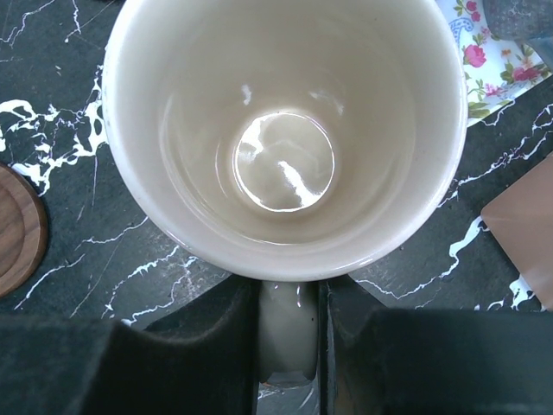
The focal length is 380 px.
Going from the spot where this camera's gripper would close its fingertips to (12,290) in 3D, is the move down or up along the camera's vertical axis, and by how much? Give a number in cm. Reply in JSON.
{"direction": "down", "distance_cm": 3.3}

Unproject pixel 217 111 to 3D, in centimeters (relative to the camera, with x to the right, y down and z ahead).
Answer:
(-1.9, -3.1, 12.4)

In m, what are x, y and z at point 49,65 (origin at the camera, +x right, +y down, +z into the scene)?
(-0.140, -0.088, 0.245)

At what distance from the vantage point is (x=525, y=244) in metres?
0.217

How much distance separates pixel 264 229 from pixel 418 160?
0.053m

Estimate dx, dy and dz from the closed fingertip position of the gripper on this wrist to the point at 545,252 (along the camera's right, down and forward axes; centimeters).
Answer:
(15.0, 0.7, 5.3)

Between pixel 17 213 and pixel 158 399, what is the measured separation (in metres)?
0.239

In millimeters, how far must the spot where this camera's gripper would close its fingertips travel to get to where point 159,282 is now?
131

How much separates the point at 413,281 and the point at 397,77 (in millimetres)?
177

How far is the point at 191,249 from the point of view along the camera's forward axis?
0.092m

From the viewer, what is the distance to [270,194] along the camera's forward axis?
0.134m

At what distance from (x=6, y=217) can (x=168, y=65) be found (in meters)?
0.197

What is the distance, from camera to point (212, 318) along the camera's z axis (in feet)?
0.260

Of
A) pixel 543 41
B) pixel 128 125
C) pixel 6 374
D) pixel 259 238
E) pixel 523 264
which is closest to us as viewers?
pixel 6 374

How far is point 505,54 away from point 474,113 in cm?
5.2

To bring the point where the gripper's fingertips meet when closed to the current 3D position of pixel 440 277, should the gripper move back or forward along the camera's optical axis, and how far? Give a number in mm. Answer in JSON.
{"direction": "forward", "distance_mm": 99}

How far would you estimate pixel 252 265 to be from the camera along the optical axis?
93 mm

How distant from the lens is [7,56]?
24.5 cm

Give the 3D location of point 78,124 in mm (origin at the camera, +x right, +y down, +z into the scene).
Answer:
(-124, -52, 246)

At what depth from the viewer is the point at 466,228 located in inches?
9.76

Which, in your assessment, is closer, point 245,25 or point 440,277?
point 245,25

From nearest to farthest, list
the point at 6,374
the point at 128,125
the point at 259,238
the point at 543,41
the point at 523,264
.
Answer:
the point at 6,374 → the point at 128,125 → the point at 259,238 → the point at 543,41 → the point at 523,264

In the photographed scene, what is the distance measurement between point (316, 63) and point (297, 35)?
0.011 m

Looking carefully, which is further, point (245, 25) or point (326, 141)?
point (326, 141)

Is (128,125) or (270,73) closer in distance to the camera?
(128,125)

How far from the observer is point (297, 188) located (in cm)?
13.5

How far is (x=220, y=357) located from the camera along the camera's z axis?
0.069 m
